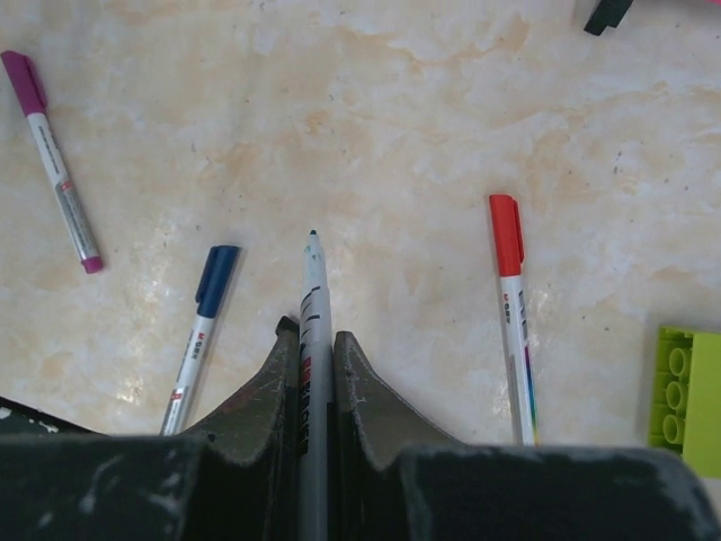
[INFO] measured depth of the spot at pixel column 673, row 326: 9.9in.
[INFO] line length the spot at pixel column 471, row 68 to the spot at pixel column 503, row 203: 3.0in.
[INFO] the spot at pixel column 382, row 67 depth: 10.4in.
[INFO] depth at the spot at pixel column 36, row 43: 11.2in.
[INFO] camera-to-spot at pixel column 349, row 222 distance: 10.5in.
